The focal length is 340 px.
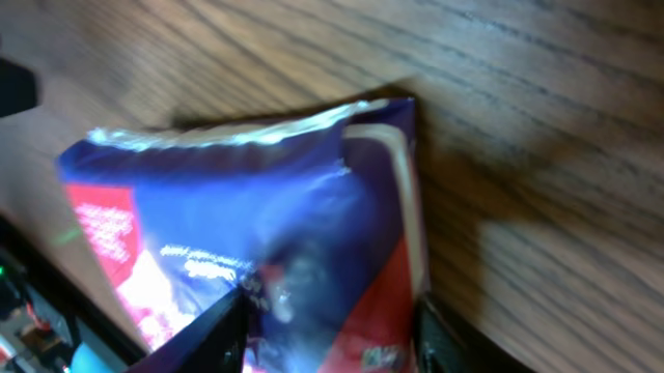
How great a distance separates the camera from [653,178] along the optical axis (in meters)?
0.08

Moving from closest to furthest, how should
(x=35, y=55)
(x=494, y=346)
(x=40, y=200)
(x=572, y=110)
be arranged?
1. (x=494, y=346)
2. (x=572, y=110)
3. (x=35, y=55)
4. (x=40, y=200)

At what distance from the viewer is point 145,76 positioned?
0.17 m

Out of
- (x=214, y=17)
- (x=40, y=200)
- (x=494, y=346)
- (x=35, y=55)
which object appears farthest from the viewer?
(x=40, y=200)

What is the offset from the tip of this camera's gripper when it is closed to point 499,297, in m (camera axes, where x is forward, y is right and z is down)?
(0.022, 0.060, 0.005)

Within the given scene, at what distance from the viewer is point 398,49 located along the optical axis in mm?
100

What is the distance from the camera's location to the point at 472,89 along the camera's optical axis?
9.4 centimetres

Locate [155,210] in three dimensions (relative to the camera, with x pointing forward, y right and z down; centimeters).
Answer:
(9.7, -5.0, 0.7)

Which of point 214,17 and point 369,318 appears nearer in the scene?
point 369,318

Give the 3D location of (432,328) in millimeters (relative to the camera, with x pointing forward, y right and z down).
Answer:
(78, 24, 34)

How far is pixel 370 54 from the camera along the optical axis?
105mm

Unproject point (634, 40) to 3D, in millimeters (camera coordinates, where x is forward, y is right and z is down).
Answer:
(74, 67, -32)

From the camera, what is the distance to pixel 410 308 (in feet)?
0.28

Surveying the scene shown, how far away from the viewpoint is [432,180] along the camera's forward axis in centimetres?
11.2

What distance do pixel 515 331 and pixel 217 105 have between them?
14.8 cm

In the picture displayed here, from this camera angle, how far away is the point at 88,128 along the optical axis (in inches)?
8.68

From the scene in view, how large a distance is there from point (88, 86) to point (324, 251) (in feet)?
0.66

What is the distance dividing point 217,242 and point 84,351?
0.42m

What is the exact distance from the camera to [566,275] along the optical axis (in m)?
0.10

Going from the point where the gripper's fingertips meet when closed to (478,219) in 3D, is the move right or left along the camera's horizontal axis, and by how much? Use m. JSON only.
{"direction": "right", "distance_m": 0.049}

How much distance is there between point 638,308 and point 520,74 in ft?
0.25

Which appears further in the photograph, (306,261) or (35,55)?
(35,55)

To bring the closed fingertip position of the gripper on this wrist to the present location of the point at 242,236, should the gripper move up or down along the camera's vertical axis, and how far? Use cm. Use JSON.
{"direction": "up", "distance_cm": 2.2}

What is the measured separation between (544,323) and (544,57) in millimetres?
86

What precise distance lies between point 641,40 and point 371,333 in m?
0.09

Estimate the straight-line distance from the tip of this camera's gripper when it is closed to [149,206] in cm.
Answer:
5.9

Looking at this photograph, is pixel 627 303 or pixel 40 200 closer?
pixel 627 303
